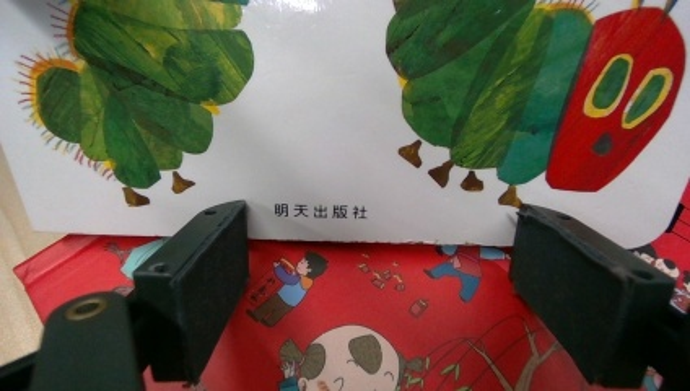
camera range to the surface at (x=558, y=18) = 7 centimeters.
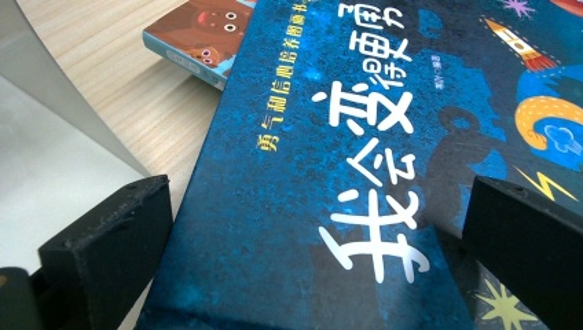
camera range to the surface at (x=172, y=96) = 17 centimeters.
